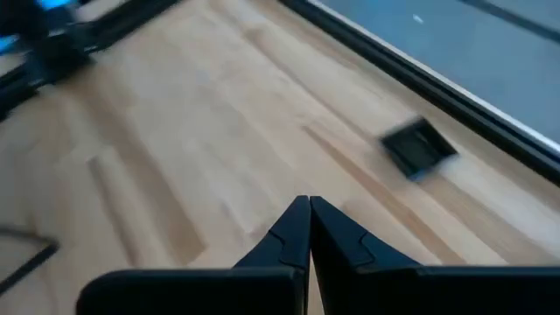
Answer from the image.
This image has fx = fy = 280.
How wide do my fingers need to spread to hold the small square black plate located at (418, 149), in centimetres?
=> 6.0 centimetres
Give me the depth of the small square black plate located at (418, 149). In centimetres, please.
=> 32.2 centimetres
